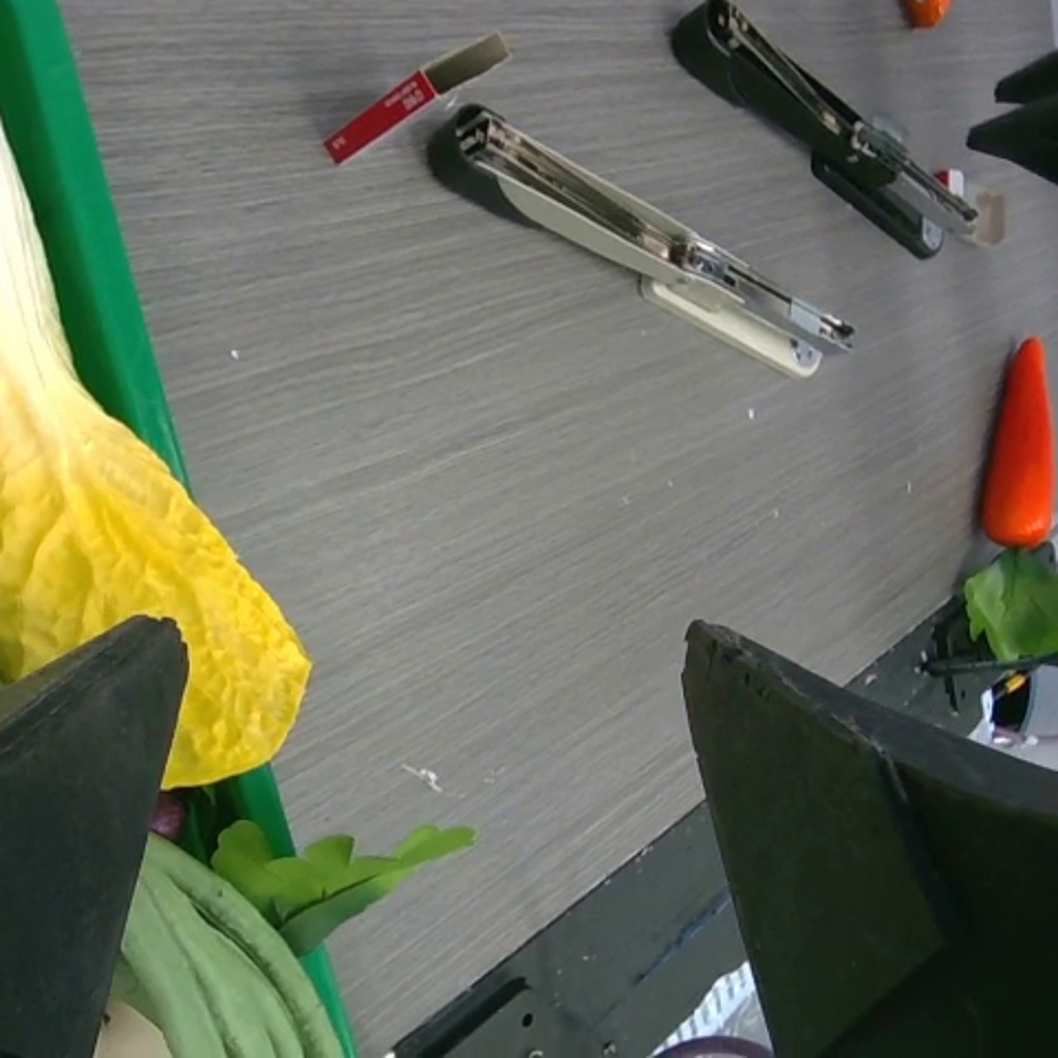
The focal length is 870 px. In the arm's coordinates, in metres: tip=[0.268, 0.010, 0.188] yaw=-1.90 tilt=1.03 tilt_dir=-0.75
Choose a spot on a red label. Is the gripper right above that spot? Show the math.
Red label: at (415, 93)
Spot straight below the gripper: (254, 614)
Error right in the image ~ 0.069 m
Error up in the image ~ 0.167 m
Image right, in the arm's axes = (cos(yaw), sin(yaw)) = (cos(-1.90), sin(-1.90)) = (-0.323, -0.946)
Image up, in the arm's axes = (-sin(yaw), cos(yaw)) = (0.946, -0.323)
Move = error right * image right + error up * image up = 0.069 * (-0.323, -0.946) + 0.167 * (0.946, -0.323) = (0.136, -0.119) m
Goal = tip + move = (0.268, 0.010) + (0.136, -0.119) = (0.404, -0.109) m
Length of the move = sqrt(0.136**2 + (-0.119)**2) = 0.181 m
Lined up (within 0.02 m)? 0.181 >= 0.02, so no
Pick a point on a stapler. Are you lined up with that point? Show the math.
Stapler: at (483, 159)
Spot straight below the gripper: (254, 614)
Error right in the image ~ 0.125 m
Error up in the image ~ 0.174 m
Image right, in the arm's axes = (cos(yaw), sin(yaw)) = (cos(-1.90), sin(-1.90)) = (-0.323, -0.946)
Image up, in the arm's axes = (-sin(yaw), cos(yaw)) = (0.946, -0.323)
Move = error right * image right + error up * image up = 0.125 * (-0.323, -0.946) + 0.174 * (0.946, -0.323) = (0.124, -0.174) m
Goal = tip + move = (0.268, 0.010) + (0.124, -0.174) = (0.392, -0.164) m
Length of the move = sqrt(0.124**2 + (-0.174)**2) = 0.214 m
Lined up (within 0.02 m)? 0.214 >= 0.02, so no
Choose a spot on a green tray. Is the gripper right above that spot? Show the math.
Green tray: at (18, 38)
Spot straight below the gripper: (254, 614)
Error right in the image ~ -0.051 m
Error up in the image ~ 0.145 m
Image right, in the arm's axes = (cos(yaw), sin(yaw)) = (cos(-1.90), sin(-1.90)) = (-0.323, -0.946)
Image up, in the arm's axes = (-sin(yaw), cos(yaw)) = (0.946, -0.323)
Move = error right * image right + error up * image up = -0.051 * (-0.323, -0.946) + 0.145 * (0.946, -0.323) = (0.154, 0.001) m
Goal = tip + move = (0.268, 0.010) + (0.154, 0.001) = (0.422, 0.011) m
Length of the move = sqrt(0.154**2 + 0.001**2) = 0.154 m
Lined up (within 0.02 m)? 0.154 >= 0.02, so no
